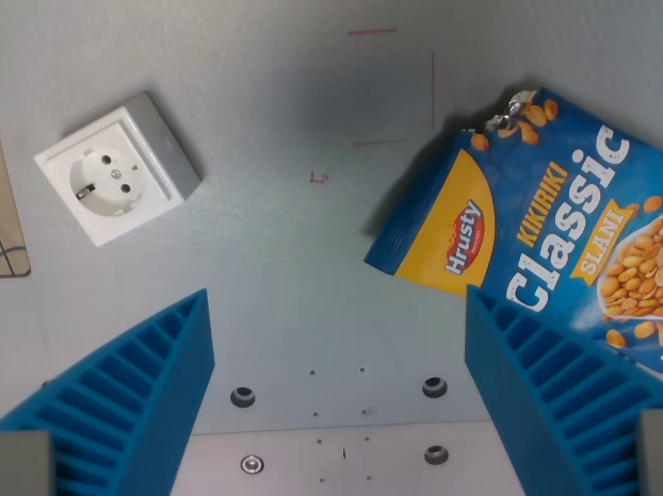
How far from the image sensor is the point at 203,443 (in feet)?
1.641

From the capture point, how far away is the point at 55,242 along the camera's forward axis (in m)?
0.433

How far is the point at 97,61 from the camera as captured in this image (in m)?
0.388

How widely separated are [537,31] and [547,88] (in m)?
0.035

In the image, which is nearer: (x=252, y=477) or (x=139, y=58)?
(x=139, y=58)

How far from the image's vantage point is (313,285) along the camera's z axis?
1.475 feet

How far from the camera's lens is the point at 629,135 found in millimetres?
382

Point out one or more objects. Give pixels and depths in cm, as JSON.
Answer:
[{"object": "tan strip", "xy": [3, 224], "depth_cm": 42.7}, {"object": "paler plate", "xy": [339, 468], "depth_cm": 51.2}]

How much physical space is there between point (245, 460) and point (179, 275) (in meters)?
0.166

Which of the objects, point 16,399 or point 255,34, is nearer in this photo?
point 255,34

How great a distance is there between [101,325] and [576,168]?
1.084 feet

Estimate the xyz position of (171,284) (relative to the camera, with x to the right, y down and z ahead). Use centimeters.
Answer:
(-11.1, 2.5, 44.7)

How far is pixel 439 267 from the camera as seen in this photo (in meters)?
0.403

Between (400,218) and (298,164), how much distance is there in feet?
0.242

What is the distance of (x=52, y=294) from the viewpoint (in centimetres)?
44.8

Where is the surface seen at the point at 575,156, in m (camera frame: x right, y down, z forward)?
(0.142, -0.053, 0.382)

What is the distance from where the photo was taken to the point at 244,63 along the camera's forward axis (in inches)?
15.37

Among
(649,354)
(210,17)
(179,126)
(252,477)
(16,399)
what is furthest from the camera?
(252,477)
